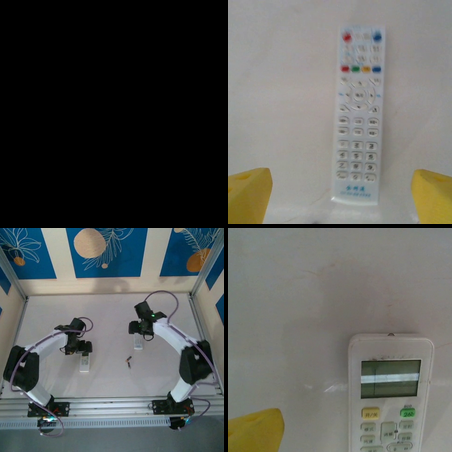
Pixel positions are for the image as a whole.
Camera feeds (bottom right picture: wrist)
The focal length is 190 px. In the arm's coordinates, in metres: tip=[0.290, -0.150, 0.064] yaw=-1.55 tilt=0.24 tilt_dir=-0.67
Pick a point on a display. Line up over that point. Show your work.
Display: pixel (389, 379)
Spot straight below the gripper: (363, 388)
Error right in the image ~ 0.017 m
Error up in the image ~ 0.005 m
Image right, in the arm's axes = (cos(yaw), sin(yaw)) = (cos(-1.55), sin(-1.55)) = (0.021, -1.000)
Image up, in the arm's axes = (-sin(yaw), cos(yaw)) = (1.000, 0.021)
Move = error right * image right + error up * image up = 0.017 * (0.021, -1.000) + 0.005 * (1.000, 0.021) = (0.005, -0.017) m
New position = tip + move = (0.290, -0.150) + (0.005, -0.017) = (0.295, -0.167) m
Distance to move = sqrt(0.005**2 + (-0.017)**2) = 0.018 m
Already lined up (within 0.02 m)? 0.018 < 0.02, so yes
